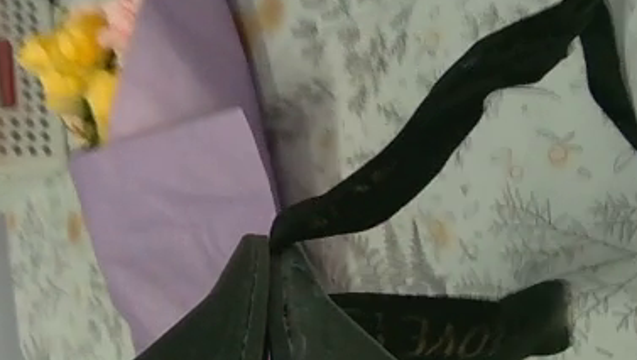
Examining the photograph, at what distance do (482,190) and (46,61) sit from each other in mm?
350

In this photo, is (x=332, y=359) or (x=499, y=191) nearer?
(x=332, y=359)

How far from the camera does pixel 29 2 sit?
768mm

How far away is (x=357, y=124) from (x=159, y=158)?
0.386ft

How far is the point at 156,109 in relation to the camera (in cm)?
43.4

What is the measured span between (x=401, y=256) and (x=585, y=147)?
12.0 centimetres

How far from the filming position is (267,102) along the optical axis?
18.87 inches

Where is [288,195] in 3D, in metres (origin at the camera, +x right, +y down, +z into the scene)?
(-0.020, 0.009, 0.466)

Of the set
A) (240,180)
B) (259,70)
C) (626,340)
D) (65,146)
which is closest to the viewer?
(626,340)

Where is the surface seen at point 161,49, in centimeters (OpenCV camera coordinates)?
(-9.5, -7.9, 43.5)

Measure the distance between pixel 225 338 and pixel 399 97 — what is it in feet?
1.016

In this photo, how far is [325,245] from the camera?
439 millimetres

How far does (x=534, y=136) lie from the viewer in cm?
32.6

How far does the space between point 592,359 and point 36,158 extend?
0.595 metres

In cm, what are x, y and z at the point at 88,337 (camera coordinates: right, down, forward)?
(-23.7, 16.1, 74.3)

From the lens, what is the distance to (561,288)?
319 millimetres

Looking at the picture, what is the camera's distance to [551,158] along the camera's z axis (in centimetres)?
32.0

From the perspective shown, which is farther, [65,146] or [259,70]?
[65,146]

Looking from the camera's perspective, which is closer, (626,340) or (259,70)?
(626,340)

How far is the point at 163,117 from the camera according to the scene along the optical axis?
1.416 ft

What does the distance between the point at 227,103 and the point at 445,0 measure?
0.146 metres

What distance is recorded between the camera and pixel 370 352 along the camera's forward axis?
0.288 ft

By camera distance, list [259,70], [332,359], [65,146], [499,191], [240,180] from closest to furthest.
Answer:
[332,359] → [499,191] → [240,180] → [259,70] → [65,146]
